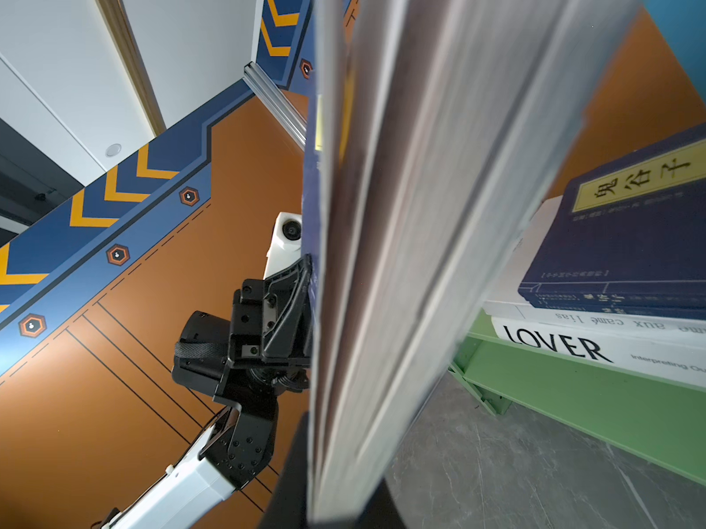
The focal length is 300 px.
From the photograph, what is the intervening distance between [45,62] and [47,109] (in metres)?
0.30

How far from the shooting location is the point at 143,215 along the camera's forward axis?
649 millimetres

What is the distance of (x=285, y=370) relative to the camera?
26.8 centimetres

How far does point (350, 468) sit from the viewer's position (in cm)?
6.4

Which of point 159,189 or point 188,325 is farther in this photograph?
point 159,189

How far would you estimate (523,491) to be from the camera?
1.717 feet

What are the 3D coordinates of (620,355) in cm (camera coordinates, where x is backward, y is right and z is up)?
(-26.1, 21.4, -6.8)

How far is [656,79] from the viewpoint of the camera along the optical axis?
1.158ft

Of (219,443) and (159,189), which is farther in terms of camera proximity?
(159,189)

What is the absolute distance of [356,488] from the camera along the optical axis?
0.211ft

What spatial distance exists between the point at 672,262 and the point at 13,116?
8.133ft

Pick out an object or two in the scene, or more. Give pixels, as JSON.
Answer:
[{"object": "pages", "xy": [421, 229]}]

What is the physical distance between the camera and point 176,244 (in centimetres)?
67.1

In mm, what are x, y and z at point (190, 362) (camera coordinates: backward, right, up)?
(-298, -169, -95)

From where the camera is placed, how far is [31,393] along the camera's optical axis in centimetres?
54.3

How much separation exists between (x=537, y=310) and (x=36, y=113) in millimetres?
2466

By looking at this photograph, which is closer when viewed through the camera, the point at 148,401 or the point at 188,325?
the point at 188,325

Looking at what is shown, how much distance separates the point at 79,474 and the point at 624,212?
0.93 m
